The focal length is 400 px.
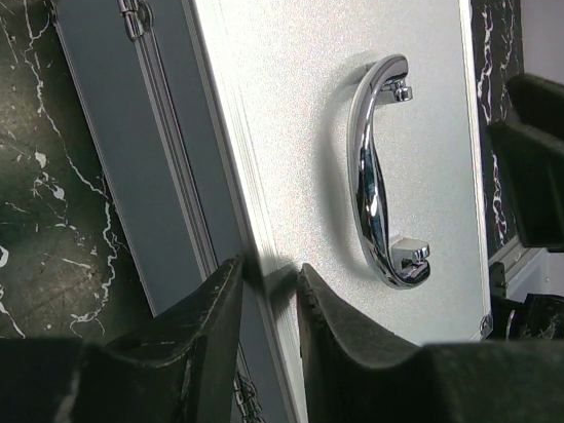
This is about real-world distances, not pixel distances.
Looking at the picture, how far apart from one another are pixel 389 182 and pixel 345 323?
0.099 metres

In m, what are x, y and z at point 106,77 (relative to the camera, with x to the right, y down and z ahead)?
(-0.084, -0.064, 0.190)

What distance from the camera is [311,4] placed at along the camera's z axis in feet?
0.458

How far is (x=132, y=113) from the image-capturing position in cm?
17.7

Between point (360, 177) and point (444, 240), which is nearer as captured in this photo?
point (360, 177)

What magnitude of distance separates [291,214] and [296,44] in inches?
2.27

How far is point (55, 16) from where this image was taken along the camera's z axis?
223 mm

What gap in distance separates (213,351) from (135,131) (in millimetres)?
130

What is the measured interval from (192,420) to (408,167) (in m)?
0.145

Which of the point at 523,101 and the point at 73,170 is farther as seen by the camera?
the point at 523,101

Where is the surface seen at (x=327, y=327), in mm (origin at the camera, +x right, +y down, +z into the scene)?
(9, 24, 84)

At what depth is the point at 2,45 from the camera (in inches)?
8.42

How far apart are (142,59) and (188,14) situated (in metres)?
0.040

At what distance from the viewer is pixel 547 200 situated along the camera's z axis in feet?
0.763

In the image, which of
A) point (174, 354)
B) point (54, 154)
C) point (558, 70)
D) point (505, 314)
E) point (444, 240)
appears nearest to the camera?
point (174, 354)

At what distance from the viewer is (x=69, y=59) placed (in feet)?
0.760

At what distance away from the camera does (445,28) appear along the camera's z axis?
0.187m

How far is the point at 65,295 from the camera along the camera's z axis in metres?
0.243

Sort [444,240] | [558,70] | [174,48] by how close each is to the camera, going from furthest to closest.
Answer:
1. [558,70]
2. [444,240]
3. [174,48]

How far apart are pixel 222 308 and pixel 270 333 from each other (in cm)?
5.2

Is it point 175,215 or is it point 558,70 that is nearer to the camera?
point 175,215

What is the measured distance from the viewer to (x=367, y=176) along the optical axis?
14.5 cm

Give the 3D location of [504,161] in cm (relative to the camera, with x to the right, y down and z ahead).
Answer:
(12.9, -2.9, 23.5)
